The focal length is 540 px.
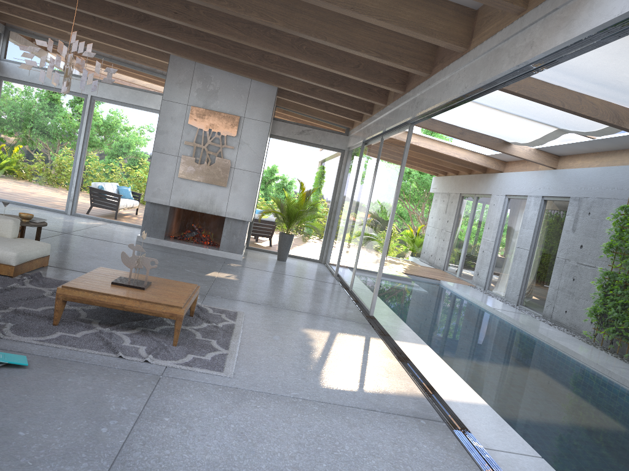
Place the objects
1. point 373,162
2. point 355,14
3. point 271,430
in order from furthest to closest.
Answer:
1. point 373,162
2. point 355,14
3. point 271,430

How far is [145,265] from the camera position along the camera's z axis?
5.06 meters

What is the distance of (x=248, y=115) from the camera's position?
33.6 ft

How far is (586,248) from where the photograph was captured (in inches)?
391

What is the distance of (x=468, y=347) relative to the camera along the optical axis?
23.7 feet

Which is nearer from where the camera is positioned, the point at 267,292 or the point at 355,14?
the point at 355,14

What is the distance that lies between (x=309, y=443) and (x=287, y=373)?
1.23 metres

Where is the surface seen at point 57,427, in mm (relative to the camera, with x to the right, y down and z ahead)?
(-1374, 1030, 2912)

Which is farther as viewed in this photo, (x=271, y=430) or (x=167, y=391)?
(x=167, y=391)

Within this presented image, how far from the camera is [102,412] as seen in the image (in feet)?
10.5

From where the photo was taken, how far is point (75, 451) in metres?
2.72

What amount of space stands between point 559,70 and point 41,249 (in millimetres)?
6347

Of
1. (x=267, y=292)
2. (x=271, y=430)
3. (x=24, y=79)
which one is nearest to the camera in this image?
(x=271, y=430)

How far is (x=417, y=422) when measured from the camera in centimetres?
404

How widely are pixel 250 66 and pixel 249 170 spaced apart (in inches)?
74.9

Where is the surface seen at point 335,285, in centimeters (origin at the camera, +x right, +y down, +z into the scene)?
(38, 90, 980)

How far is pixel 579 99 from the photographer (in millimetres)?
7245

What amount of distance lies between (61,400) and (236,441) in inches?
42.5

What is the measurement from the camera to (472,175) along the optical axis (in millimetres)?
16194

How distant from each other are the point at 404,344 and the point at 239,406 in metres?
3.15

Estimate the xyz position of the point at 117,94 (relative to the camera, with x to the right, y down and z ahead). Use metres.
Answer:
(-4.34, -3.10, 11.98)

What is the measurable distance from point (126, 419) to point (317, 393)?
60.5 inches

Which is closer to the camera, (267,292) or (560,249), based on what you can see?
(267,292)
